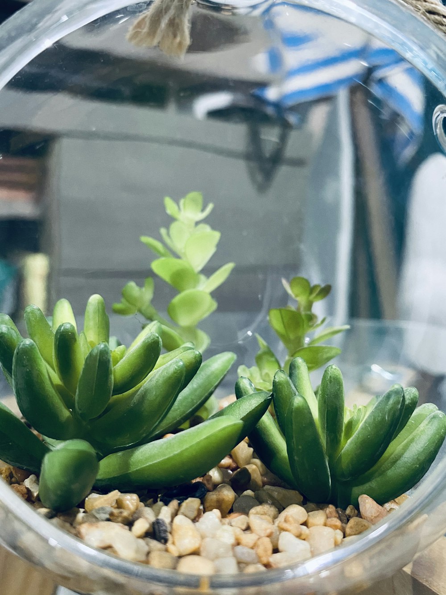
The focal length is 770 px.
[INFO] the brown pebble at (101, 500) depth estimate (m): 0.178
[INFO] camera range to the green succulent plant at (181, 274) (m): 0.254
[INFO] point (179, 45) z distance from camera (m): 0.257
